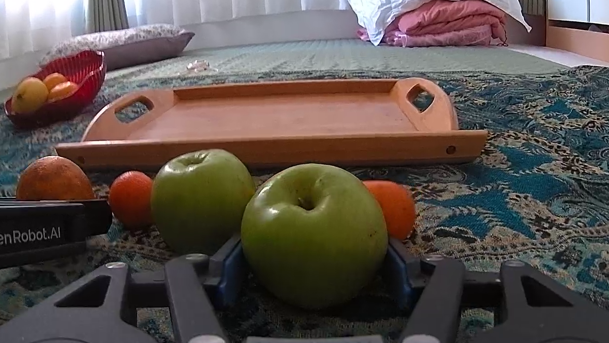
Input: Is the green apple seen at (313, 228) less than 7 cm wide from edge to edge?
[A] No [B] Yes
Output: [B] Yes
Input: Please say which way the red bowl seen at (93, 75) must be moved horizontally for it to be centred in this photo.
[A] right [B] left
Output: [A] right
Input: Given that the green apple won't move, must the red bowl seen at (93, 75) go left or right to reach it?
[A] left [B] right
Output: [B] right
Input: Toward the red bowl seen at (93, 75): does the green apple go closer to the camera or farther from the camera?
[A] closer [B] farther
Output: [B] farther
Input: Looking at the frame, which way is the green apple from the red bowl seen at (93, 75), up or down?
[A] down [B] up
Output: [A] down
